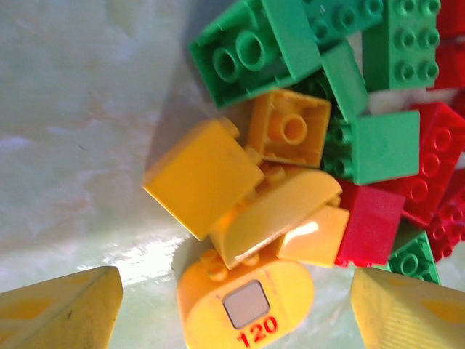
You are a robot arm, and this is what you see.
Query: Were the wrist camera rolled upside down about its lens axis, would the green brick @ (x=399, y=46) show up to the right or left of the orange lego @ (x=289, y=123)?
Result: left
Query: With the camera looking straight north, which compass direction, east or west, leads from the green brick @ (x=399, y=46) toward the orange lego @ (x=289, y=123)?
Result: west
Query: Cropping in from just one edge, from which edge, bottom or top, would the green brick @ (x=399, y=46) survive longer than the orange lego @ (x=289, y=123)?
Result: bottom
